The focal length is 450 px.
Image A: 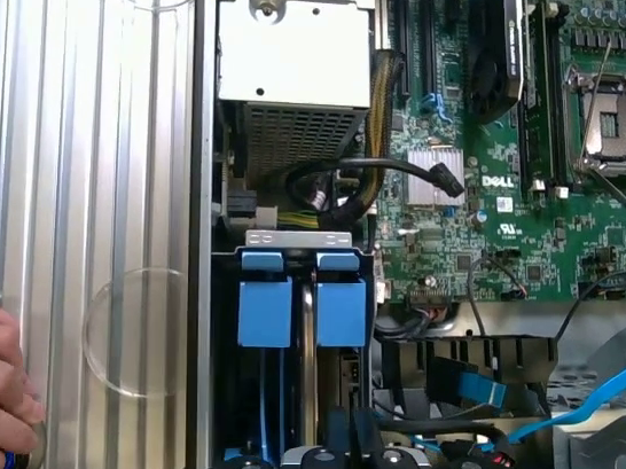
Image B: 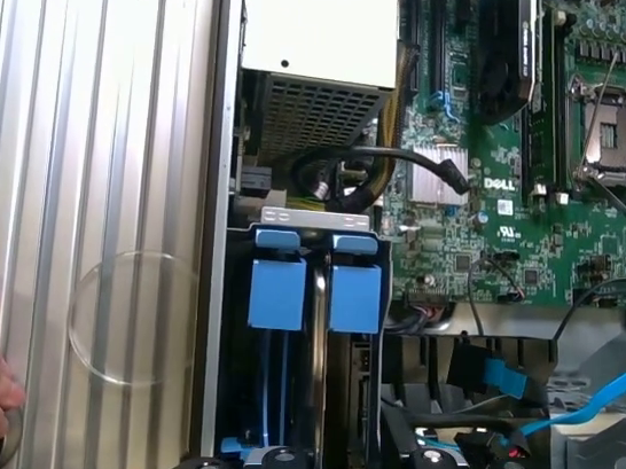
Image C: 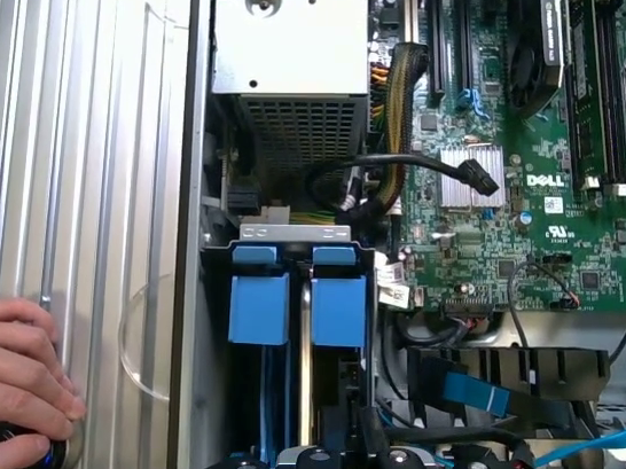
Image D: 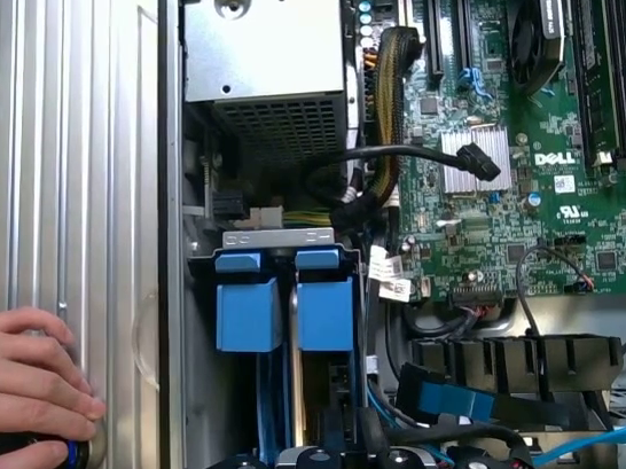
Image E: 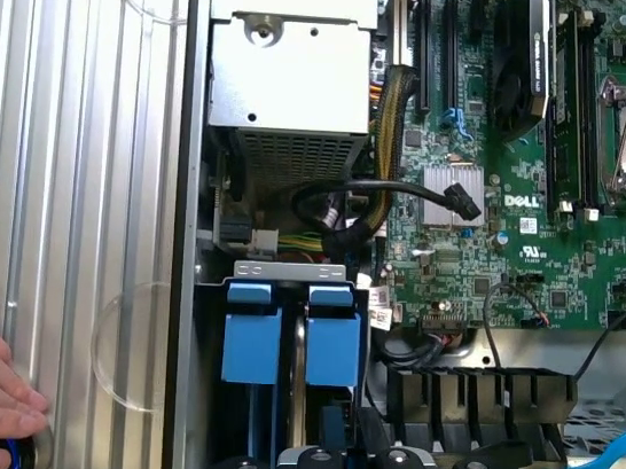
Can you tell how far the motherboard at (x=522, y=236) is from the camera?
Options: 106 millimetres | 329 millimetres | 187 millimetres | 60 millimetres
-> 329 millimetres
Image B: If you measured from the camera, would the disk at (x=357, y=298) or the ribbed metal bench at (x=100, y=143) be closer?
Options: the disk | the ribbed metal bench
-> the disk
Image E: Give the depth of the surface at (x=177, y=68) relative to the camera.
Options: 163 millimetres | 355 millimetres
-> 355 millimetres
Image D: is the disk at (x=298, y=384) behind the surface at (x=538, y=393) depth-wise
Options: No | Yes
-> No
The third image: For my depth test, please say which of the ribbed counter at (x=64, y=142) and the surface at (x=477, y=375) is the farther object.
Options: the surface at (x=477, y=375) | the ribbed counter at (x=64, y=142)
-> the ribbed counter at (x=64, y=142)
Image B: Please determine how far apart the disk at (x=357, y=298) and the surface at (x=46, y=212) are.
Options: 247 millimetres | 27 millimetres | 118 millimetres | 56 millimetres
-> 247 millimetres
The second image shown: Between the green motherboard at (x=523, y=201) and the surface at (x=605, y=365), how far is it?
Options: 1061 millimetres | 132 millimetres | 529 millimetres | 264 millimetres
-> 132 millimetres
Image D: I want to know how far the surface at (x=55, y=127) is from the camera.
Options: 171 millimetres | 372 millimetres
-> 372 millimetres
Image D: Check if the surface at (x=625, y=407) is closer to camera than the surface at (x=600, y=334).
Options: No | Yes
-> Yes
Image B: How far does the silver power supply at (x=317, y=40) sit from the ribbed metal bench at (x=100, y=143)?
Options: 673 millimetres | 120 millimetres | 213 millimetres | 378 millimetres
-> 213 millimetres
